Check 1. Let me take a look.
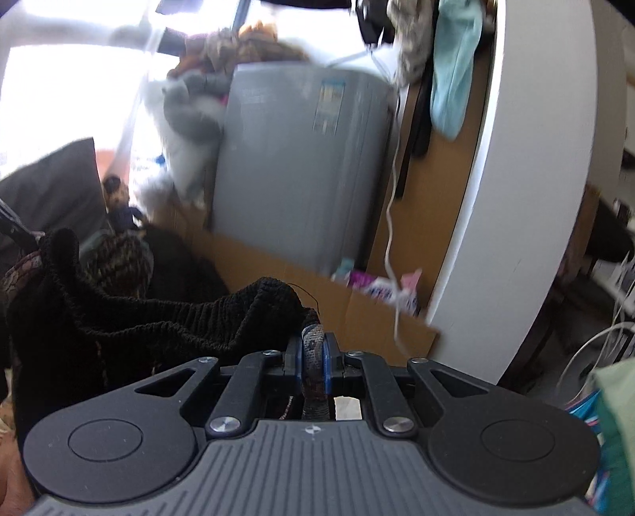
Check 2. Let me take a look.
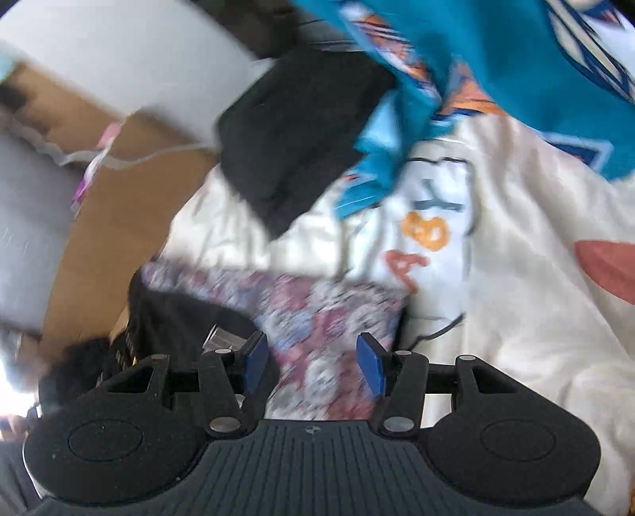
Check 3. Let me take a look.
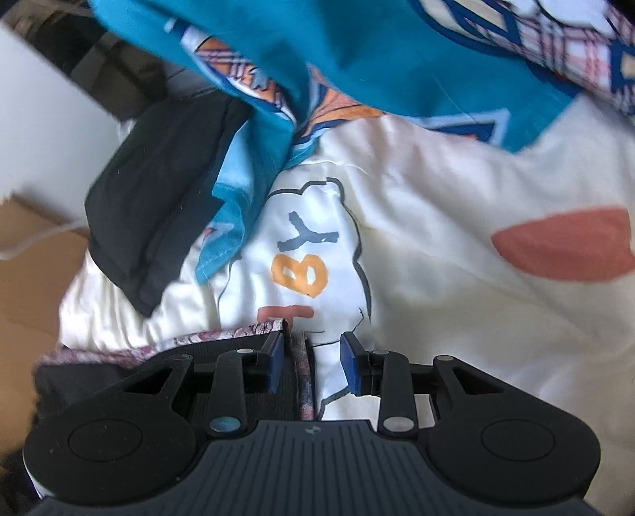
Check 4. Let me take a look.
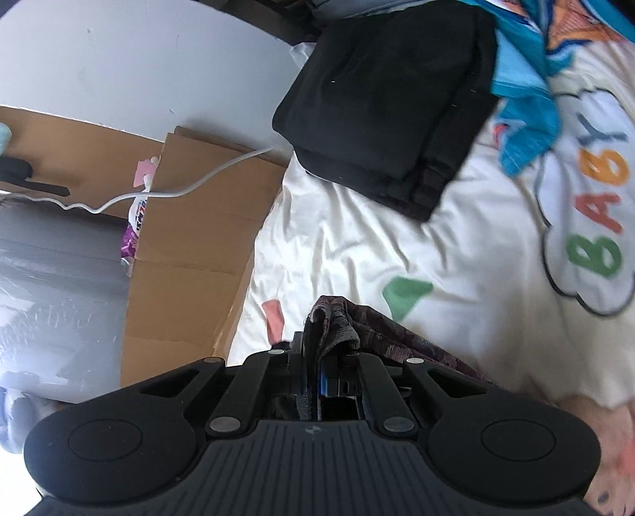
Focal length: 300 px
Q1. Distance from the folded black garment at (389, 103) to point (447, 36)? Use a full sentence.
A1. Point (447, 36) and the folded black garment at (389, 103) are 102 mm apart.

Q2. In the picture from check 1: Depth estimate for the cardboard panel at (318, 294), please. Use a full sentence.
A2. From the lens, the cardboard panel at (318, 294) is about 791 mm away.

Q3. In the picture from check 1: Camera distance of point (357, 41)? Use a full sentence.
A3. The camera sees point (357, 41) at a depth of 908 mm.

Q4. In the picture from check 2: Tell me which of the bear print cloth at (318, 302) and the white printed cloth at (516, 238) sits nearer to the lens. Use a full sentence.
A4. Out of the bear print cloth at (318, 302) and the white printed cloth at (516, 238), closest to the camera is the white printed cloth.

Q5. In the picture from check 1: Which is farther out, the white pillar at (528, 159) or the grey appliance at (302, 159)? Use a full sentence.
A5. Of the white pillar at (528, 159) and the grey appliance at (302, 159), the one sitting further away is the grey appliance.

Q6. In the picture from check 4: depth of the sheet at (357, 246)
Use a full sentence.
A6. The depth at the sheet at (357, 246) is 314 mm.

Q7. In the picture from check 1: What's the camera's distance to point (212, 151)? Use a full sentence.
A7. The z-distance from the camera to point (212, 151) is 899 mm.

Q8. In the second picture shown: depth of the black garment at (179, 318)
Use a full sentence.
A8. Looking through the camera, the black garment at (179, 318) is about 394 mm away.

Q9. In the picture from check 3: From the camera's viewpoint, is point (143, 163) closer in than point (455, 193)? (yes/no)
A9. no

